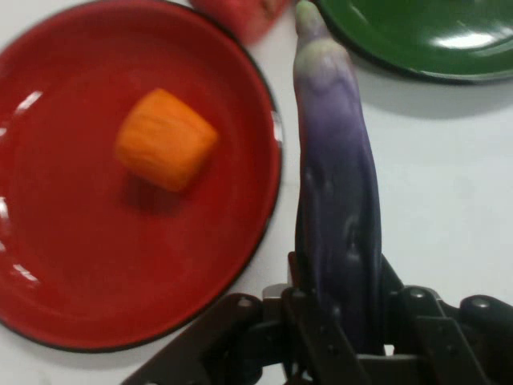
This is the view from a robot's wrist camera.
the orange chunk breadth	0.052 metres
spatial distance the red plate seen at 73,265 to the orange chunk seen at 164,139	0.108 metres
